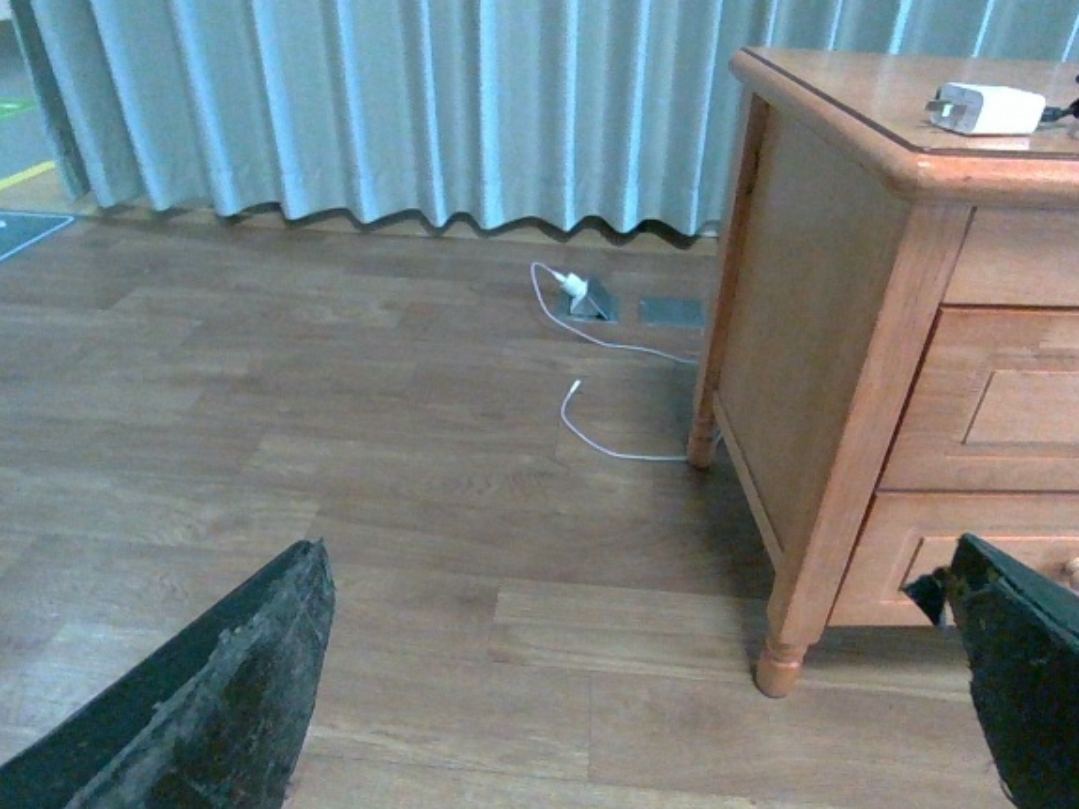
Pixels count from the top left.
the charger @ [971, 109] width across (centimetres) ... 2.7
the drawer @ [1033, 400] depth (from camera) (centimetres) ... 51.0
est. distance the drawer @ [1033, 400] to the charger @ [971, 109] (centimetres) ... 20.4
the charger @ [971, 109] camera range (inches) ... 16.9
